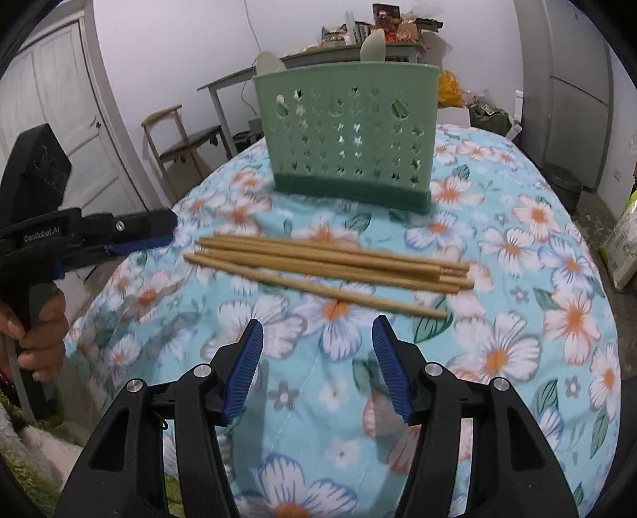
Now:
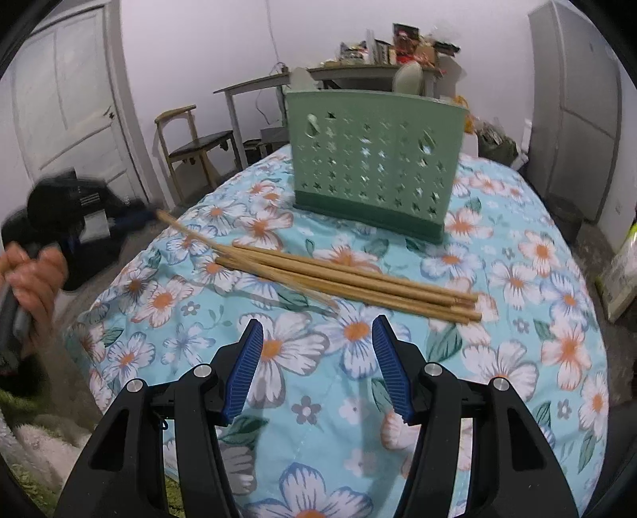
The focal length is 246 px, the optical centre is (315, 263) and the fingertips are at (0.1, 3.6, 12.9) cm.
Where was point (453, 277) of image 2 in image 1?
[441, 247]
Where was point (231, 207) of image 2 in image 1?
[212, 198]
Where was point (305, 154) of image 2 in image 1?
[278, 136]
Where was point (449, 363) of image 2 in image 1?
[438, 339]
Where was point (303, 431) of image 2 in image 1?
[281, 418]
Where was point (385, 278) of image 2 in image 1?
[366, 252]
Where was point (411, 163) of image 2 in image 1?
[386, 132]
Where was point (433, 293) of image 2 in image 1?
[419, 264]
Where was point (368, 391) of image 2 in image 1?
[349, 373]
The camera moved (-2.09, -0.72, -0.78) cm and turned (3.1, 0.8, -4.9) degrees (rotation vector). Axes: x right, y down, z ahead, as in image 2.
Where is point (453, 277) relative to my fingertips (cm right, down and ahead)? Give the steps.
In image 1: (441, 247)
Lens distortion: too large to triangulate
Depth ~ 19.3 cm
Right of the camera ~ 12.3 cm
Down from the camera ~ 1.3 cm
From the fingertips = (right, down, depth) - fingertips = (12.3, 1.3, 19.3) - (0.1, 3.6, 12.9) = (12.2, -2.3, 6.4) cm
If I closed now, would that point be between the fingertips? no
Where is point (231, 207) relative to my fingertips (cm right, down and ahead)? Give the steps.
In image 1: (212, 198)
Lens distortion: too large to triangulate
Depth ~ 29.8 cm
Right of the camera ~ -10.9 cm
Down from the camera ~ -7.1 cm
From the fingertips = (right, down, depth) - fingertips = (-10.9, -7.1, 29.8) - (0.1, 3.6, 12.9) = (-11.0, -10.7, 16.9) cm
If I closed now, would that point be between the fingertips? no
